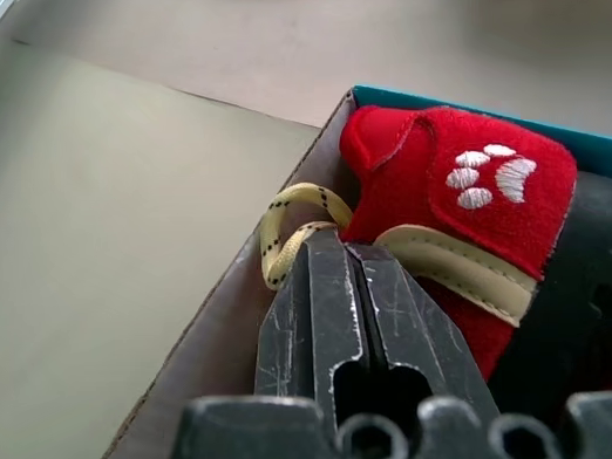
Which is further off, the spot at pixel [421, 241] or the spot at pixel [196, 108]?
the spot at pixel [196, 108]

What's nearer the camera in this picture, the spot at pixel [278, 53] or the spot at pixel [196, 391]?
the spot at pixel [196, 391]

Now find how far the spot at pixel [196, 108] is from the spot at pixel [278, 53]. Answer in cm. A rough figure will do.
approximately 5 centimeters

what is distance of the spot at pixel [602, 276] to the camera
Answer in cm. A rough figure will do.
approximately 9 centimeters

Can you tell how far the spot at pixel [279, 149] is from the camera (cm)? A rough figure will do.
approximately 20 centimeters

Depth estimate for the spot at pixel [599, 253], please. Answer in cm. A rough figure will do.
approximately 9 centimeters

